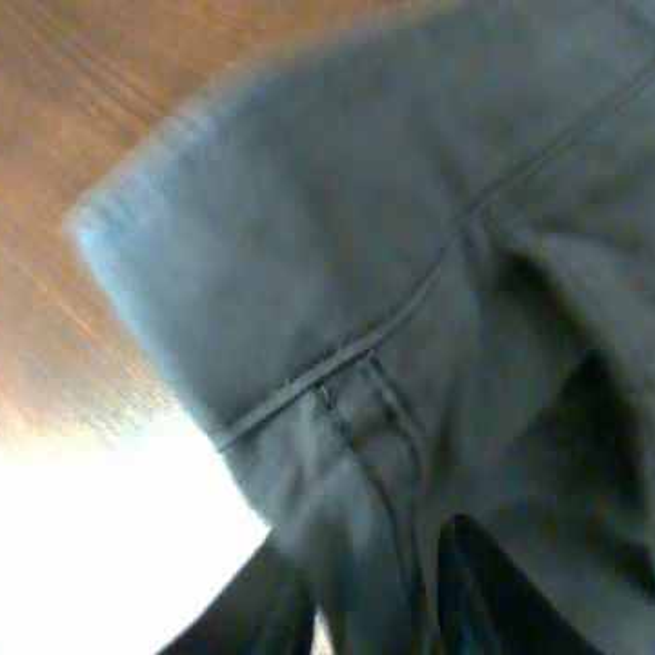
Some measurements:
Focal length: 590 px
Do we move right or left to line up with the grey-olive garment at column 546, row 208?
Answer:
right
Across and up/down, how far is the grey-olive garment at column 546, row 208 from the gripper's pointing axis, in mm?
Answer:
right by 52 millimeters and up by 28 millimeters
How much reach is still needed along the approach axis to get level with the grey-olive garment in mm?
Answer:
approximately 111 millimeters
